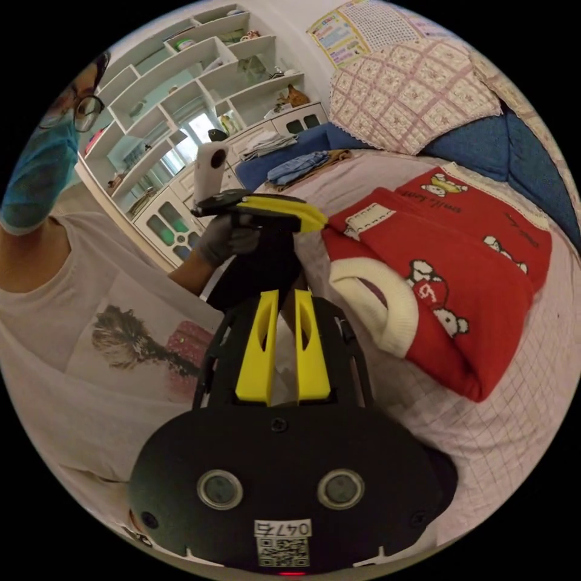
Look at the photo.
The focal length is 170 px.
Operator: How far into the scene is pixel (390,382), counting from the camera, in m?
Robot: That's 0.141 m.
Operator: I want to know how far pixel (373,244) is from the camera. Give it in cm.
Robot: 21.2 cm, roughly.
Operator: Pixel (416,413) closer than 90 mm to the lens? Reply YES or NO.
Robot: NO
